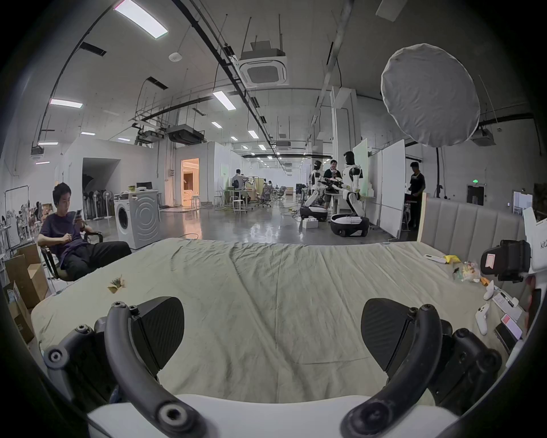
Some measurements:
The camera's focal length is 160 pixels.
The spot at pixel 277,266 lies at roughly 72.5 cm from the camera.
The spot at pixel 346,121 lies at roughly 515.6 cm from the camera.
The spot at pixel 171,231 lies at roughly 315.3 cm from the camera.
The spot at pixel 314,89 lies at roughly 480.7 cm from the camera.
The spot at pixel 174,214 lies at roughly 521.0 cm from the camera.
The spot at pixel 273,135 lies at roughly 764.7 cm from the camera.
